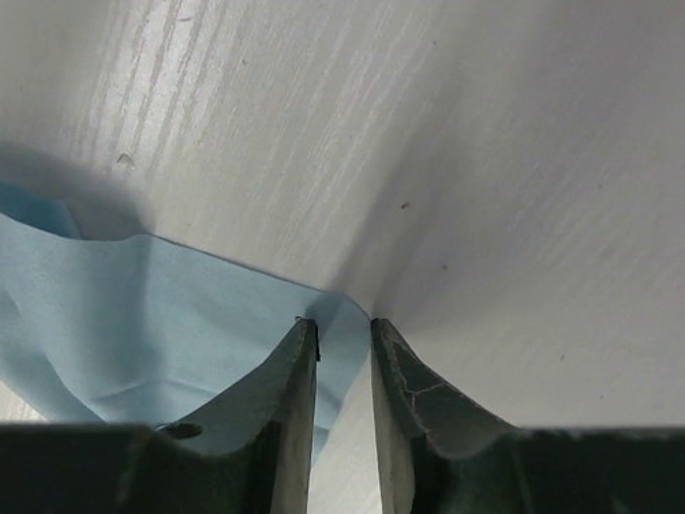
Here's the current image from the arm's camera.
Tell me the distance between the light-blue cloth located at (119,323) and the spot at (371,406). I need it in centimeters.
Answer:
7.7 centimeters
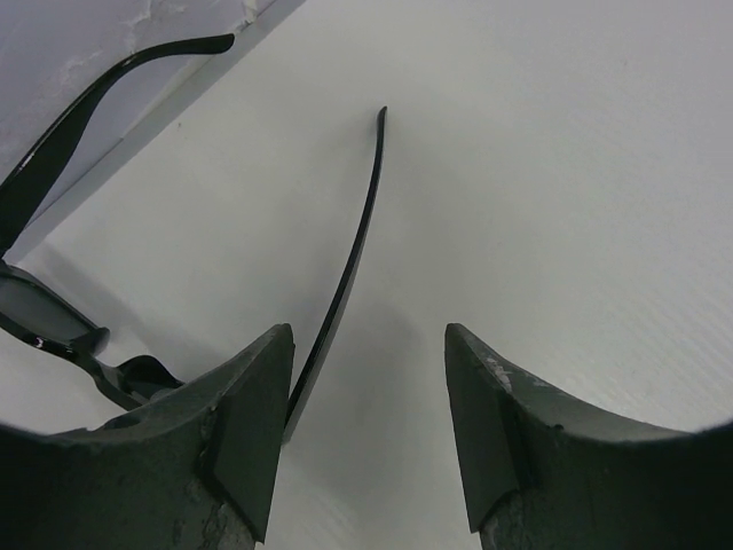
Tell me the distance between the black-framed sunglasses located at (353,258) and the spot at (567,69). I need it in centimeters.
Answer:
12.6 centimeters
